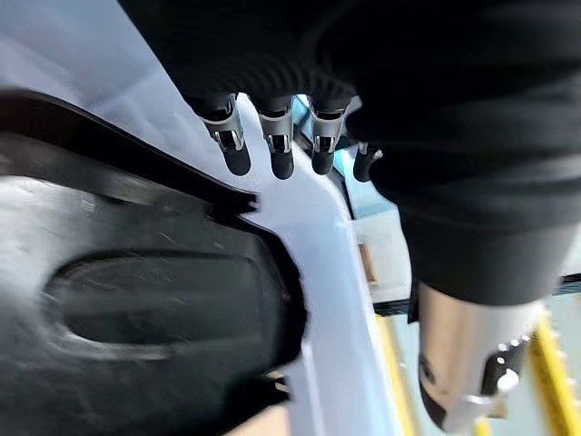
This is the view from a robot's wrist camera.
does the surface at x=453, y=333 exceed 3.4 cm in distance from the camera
Yes
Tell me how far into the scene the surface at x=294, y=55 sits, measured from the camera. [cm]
6.5 cm
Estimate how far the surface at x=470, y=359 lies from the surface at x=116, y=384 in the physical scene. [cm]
15.7 cm
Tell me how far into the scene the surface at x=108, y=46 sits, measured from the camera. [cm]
15.0 cm
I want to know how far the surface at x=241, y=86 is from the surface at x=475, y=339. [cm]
8.9 cm
